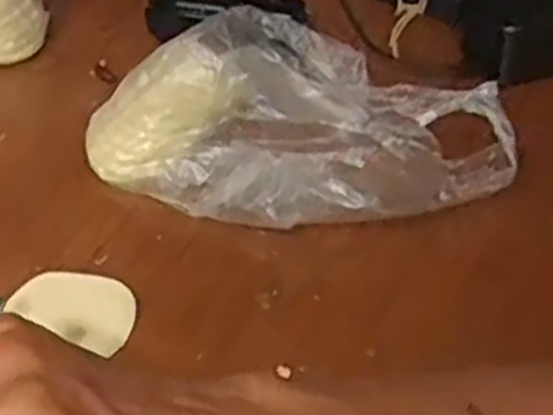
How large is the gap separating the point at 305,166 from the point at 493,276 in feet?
0.922

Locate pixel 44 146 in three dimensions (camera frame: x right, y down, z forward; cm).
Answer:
(-16.5, -4.3, 61.8)

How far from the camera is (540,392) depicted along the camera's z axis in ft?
1.102

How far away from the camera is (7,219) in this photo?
61.2cm

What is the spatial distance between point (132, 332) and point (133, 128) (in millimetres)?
133

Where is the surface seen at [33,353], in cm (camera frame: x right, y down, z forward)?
(-6.4, 3.8, 23.1)

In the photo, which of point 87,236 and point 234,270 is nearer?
point 234,270

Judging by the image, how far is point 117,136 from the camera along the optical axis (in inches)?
20.84

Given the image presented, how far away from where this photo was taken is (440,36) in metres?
0.684

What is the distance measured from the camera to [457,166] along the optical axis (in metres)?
0.541

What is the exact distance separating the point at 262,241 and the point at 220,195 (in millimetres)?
37

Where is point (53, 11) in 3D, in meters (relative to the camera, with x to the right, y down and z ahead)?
(-0.165, -0.145, 0.641)

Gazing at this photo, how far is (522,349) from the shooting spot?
0.765 meters

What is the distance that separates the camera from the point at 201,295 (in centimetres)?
46.2

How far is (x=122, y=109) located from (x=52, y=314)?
0.148 meters

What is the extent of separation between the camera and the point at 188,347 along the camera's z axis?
451 millimetres

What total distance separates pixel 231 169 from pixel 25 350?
0.933 feet

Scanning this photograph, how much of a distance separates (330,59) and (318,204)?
13.5 centimetres

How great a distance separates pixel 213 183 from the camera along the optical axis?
508 mm
